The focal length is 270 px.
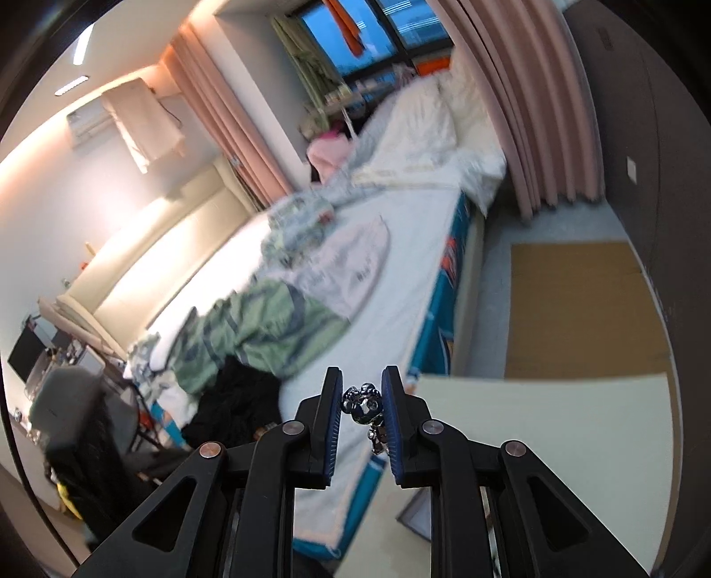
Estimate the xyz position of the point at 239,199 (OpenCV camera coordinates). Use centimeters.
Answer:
(-109.2, -96.7, 219.3)

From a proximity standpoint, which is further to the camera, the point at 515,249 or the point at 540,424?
the point at 515,249

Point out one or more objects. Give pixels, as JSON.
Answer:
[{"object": "silver bead chain", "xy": [364, 403]}]

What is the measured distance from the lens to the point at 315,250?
96.8 cm

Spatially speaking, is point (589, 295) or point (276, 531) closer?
point (276, 531)

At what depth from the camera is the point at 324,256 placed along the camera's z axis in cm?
86.8

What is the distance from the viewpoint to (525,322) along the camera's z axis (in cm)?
90.2

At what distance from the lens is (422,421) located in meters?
0.08

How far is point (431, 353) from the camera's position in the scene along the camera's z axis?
1.697 feet

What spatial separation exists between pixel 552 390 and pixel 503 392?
7.9 centimetres

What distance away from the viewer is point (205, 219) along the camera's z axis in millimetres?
1949

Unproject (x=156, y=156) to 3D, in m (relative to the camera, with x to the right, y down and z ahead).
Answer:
(-1.573, -1.158, 1.445)

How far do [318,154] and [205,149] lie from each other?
121.5 cm

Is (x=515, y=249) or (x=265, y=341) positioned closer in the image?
(x=265, y=341)

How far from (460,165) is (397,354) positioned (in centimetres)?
92.0

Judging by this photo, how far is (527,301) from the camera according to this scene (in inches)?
37.75

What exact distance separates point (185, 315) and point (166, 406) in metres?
0.74

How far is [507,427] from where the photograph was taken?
0.31 meters
